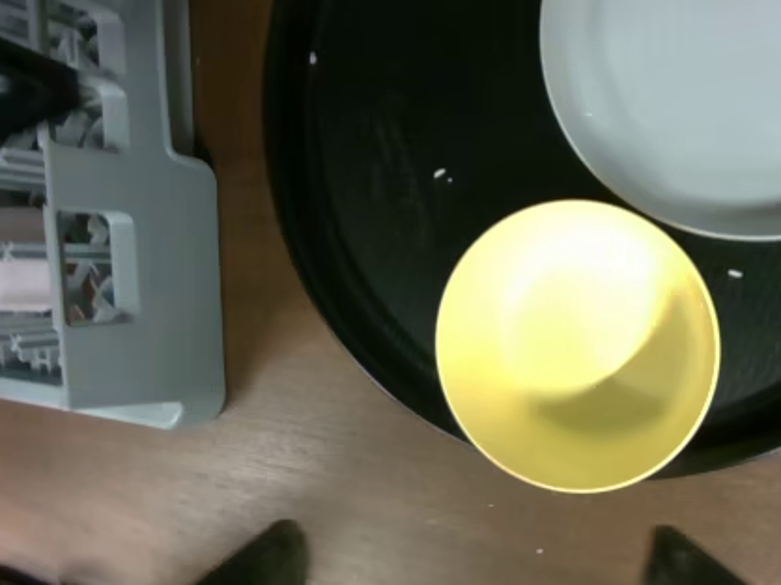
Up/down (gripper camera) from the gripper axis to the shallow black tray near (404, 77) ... up
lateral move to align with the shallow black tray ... left 4 centimeters
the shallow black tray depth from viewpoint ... 32 centimeters
